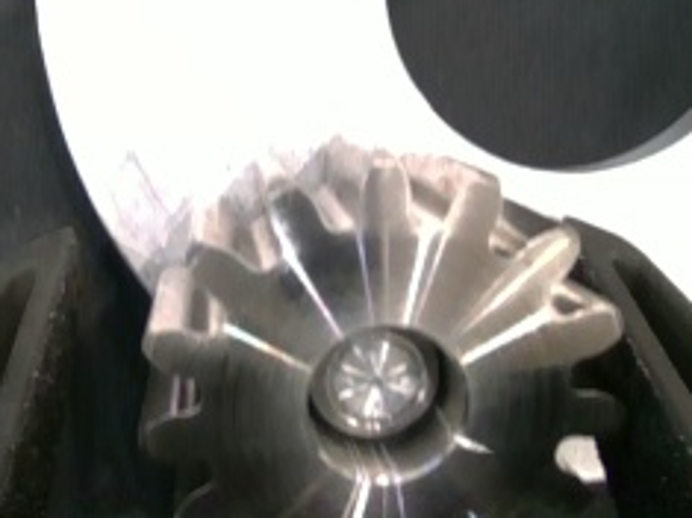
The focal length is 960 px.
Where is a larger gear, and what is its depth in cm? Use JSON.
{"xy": [375, 407], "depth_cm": 10.0}
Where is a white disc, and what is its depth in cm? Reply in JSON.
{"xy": [213, 10], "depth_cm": 11.7}
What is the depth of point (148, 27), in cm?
11.7
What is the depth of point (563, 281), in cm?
10.1
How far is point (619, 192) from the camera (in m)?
0.123
